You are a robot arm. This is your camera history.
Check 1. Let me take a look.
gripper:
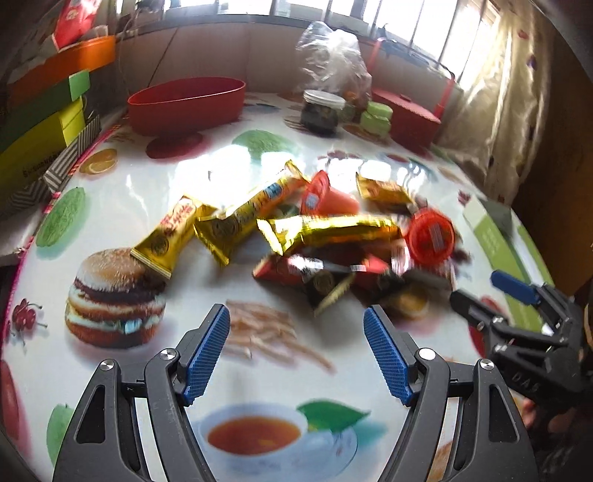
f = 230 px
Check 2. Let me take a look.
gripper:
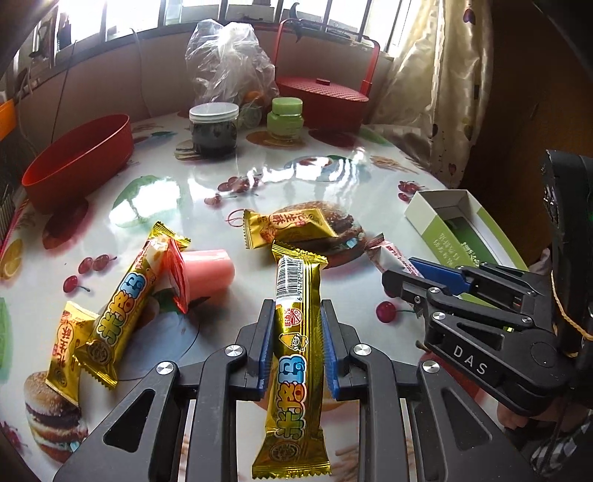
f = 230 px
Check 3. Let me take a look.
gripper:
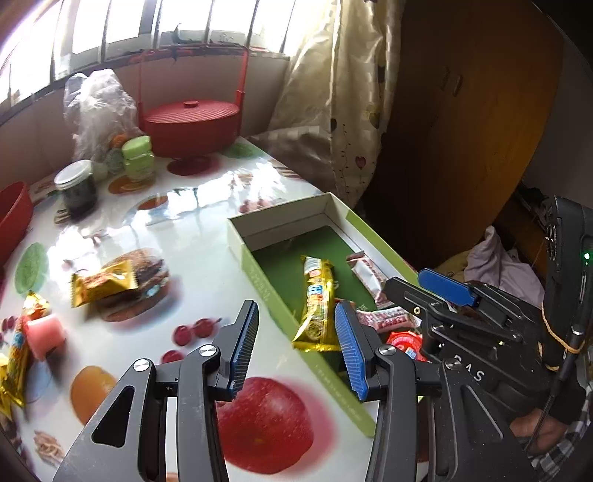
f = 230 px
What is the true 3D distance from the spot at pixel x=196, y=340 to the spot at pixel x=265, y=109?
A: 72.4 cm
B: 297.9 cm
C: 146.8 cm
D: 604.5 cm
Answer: A
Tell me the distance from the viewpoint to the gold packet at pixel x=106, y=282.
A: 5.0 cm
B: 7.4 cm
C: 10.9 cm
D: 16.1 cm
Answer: D
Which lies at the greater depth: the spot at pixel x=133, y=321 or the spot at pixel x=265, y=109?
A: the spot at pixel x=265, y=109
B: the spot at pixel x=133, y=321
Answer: A
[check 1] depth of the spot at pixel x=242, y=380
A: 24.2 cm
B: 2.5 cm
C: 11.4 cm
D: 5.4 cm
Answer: C
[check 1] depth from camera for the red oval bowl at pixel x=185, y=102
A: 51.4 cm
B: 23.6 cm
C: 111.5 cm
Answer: B
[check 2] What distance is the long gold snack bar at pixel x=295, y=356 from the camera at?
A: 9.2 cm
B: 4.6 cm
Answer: A
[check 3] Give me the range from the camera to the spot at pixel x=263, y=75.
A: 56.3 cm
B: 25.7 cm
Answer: A
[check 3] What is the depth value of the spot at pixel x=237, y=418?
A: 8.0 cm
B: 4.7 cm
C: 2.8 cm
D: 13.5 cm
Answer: D
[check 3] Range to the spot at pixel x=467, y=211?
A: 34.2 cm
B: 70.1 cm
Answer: B
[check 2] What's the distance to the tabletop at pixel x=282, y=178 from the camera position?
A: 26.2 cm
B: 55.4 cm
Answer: A
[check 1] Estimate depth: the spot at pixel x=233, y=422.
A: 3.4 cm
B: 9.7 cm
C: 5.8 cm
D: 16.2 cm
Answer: B
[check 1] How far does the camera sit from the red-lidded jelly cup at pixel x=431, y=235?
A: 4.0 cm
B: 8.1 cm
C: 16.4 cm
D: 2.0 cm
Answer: C
